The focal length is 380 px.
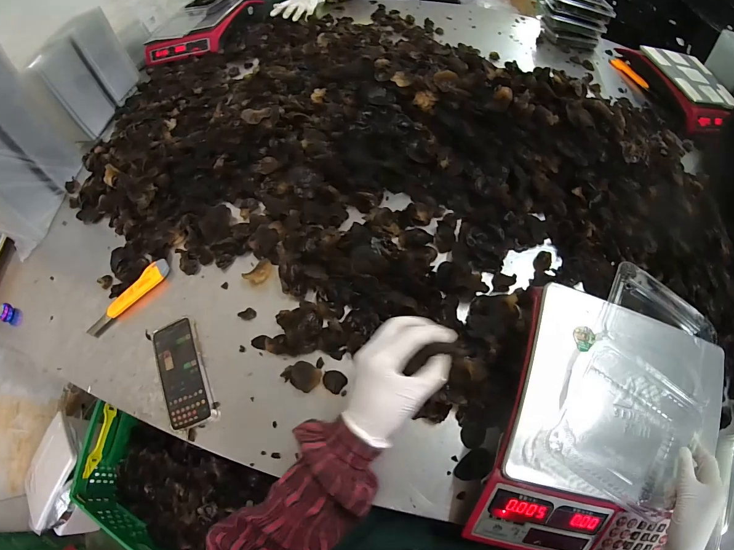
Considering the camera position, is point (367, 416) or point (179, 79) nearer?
point (367, 416)

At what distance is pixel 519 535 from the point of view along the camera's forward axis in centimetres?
32.8

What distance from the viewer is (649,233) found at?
477 mm

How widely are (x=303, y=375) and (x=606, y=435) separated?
37.5cm

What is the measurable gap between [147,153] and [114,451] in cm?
76.8

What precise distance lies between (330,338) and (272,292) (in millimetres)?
122

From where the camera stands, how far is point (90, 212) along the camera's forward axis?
2.252 ft

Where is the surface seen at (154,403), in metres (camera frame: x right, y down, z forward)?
(-0.326, 0.187, 0.487)

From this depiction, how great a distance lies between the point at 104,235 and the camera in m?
0.67

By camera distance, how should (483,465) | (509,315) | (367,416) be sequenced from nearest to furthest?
(367,416), (483,465), (509,315)

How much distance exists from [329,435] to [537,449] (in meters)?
0.21

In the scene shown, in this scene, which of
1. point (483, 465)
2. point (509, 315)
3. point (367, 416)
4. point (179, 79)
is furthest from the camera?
point (179, 79)

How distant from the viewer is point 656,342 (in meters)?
0.35

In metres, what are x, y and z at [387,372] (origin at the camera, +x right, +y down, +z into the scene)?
(0.018, 0.084, 0.322)

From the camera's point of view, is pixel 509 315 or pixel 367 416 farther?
pixel 509 315

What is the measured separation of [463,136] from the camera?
0.55m

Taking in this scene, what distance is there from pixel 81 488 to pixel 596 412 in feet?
3.64

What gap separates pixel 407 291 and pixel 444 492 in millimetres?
266

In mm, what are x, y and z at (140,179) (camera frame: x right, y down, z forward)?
(-404, -185, 581)

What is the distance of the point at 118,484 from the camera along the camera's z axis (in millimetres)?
762

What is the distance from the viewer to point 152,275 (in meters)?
0.58

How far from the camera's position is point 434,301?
1.631 ft
